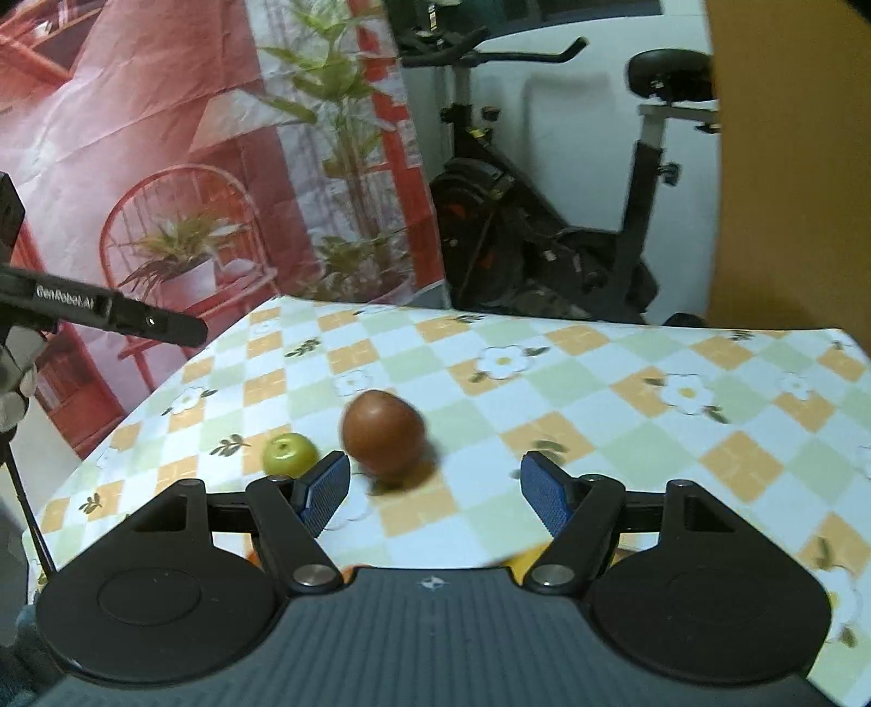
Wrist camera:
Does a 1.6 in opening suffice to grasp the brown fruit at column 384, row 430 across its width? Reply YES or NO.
NO
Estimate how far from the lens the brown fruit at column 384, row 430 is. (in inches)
10.6
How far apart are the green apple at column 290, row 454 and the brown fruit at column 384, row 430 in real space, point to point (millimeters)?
77
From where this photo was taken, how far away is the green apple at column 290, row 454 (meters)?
0.282
